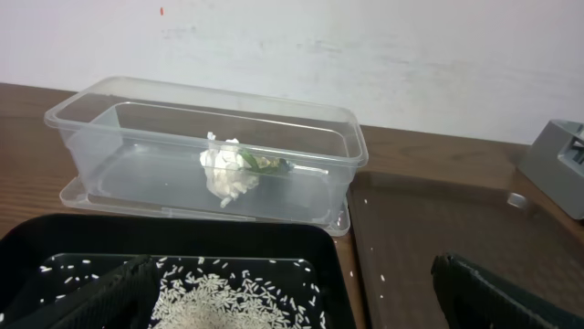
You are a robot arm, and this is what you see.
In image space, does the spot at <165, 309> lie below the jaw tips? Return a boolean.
True.
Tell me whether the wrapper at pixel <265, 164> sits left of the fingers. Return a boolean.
True
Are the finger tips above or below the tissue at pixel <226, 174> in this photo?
The finger tips appear below the tissue at pixel <226, 174> in the photo.
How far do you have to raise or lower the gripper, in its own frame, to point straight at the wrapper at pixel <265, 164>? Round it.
You'd move 6 cm down.
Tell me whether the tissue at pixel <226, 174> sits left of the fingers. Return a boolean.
True
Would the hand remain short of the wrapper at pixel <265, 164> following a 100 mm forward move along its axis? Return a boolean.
True
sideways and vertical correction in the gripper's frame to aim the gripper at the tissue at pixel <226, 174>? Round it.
Move the gripper 7 cm left and 7 cm down.
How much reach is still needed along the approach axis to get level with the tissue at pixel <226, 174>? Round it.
20 cm in the pointing direction.
